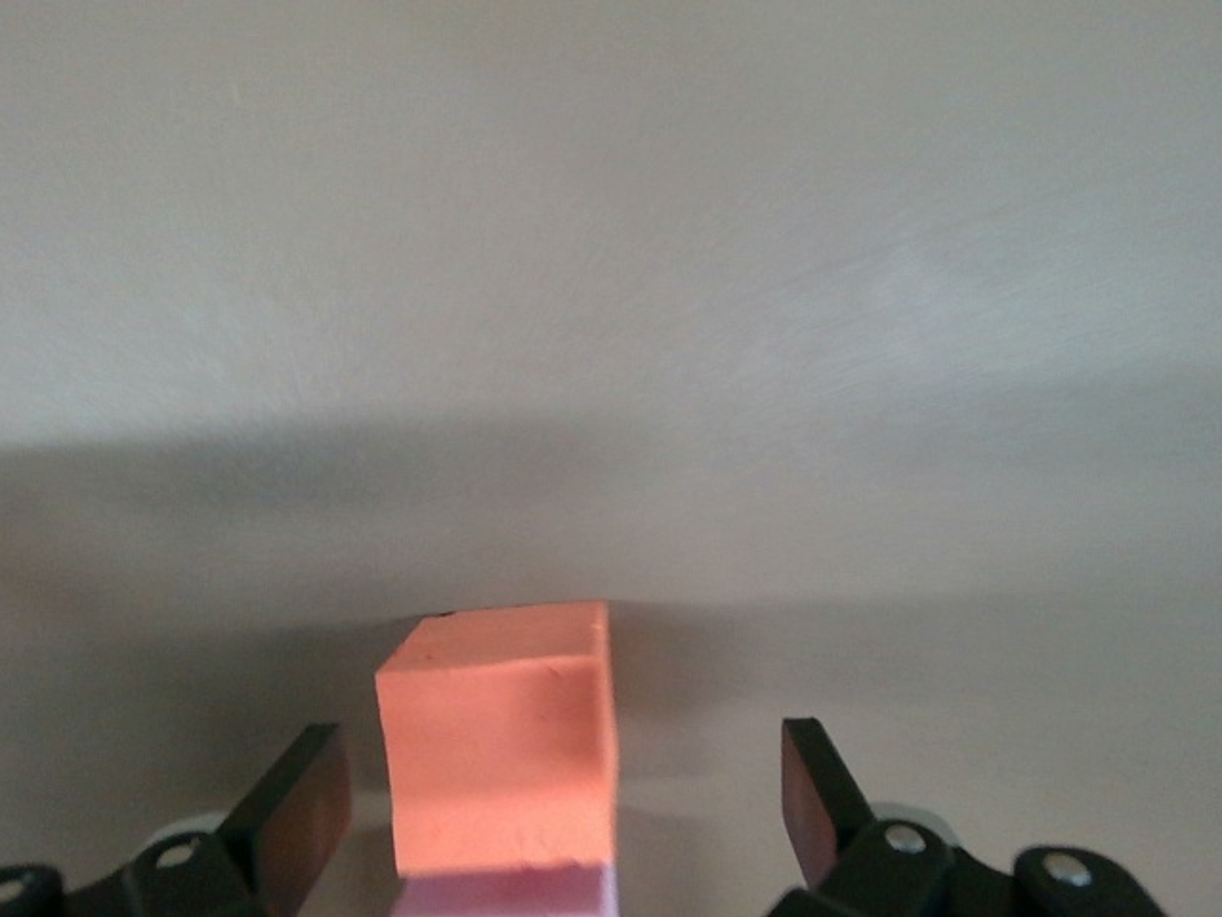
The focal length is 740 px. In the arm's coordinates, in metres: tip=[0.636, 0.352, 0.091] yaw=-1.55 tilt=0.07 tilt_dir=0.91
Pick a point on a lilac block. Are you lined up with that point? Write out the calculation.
Lilac block: at (575, 889)
Going straight down, the gripper lands at: (580, 674)
Error right in the image ≈ -0.004 m
Error up in the image ≈ -0.070 m
Image right, in the arm's axes = (cos(yaw), sin(yaw)) = (cos(-1.55), sin(-1.55)) = (0.021, -1.000)
Image up, in the arm's axes = (-sin(yaw), cos(yaw)) = (1.000, 0.021)
Move = error right × image right + error up × image up = -0.004 × (0.021, -1.000) + (-0.070) × (1.000, 0.021) = (-0.070, 0.003) m
New position = tip + move = (0.636, 0.352) + (-0.070, 0.003) = (0.566, 0.355) m
Length of the move = √((-0.070)² + 0.003²) = 0.070 m
Lined up (within 0.02 m)? 0.070 ≥ 0.02, so no
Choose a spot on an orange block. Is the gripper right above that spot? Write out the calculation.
Orange block: at (493, 696)
Going straight down, the gripper lands at: (580, 674)
Error right in the image ≈ -0.024 m
Error up in the image ≈ -0.005 m
Image right, in the arm's axes = (cos(yaw), sin(yaw)) = (cos(-1.55), sin(-1.55)) = (0.021, -1.000)
Image up, in the arm's axes = (-sin(yaw), cos(yaw)) = (1.000, 0.021)
Move = error right × image right + error up × image up = -0.024 × (0.021, -1.000) + (-0.005) × (1.000, 0.021) = (-0.006, 0.024) m
New position = tip + move = (0.636, 0.352) + (-0.006, 0.024) = (0.630, 0.376) m
Length of the move = √((-0.006)² + 0.024²) = 0.025 m
Lined up (within 0.02 m)? 0.025 ≥ 0.02, so no
